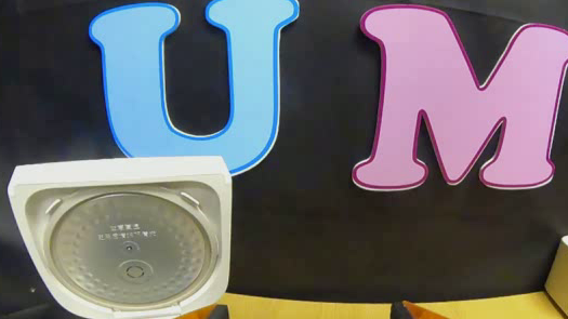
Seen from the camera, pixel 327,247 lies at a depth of 601 mm.
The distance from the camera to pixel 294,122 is 512 mm.
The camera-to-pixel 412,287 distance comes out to 631 mm.
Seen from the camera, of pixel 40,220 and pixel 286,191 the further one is pixel 286,191.
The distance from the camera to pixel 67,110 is 535 mm.
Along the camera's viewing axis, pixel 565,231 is 540 mm out.
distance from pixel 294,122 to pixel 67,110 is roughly 412 mm
